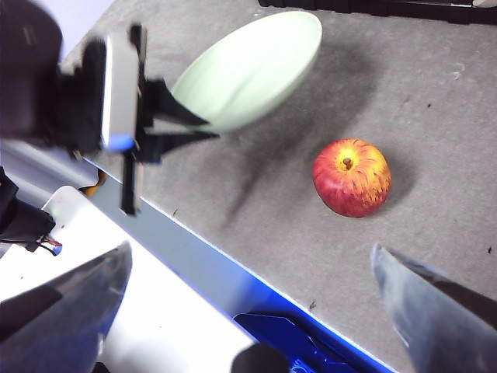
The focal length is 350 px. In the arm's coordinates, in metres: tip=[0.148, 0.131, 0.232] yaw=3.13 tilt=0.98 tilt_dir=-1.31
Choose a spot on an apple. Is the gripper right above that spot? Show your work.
Apple: pixel (352, 176)
Where the gripper would land: (344, 340)
Error right in the picture ≈ 0.034 m
Error up in the picture ≈ 0.121 m
Picture right, in the arm's axes = (cos(yaw), sin(yaw)) = (cos(3.13), sin(3.13)) = (-1.000, 0.012)
Picture up, in the arm's axes = (-sin(yaw), cos(yaw)) = (-0.012, -1.000)
Move = error right × picture right + error up × picture up = 0.034 × (-1.000, 0.012) + 0.121 × (-0.012, -1.000) = (-0.035, -0.121) m
New position = tip + move = (0.148, 0.131) + (-0.035, -0.121) = (0.113, 0.010) m
Distance to move = √((-0.035)² + (-0.121)²) = 0.126 m
Lined up (within 0.02 m)? 0.126 ≥ 0.02, so no
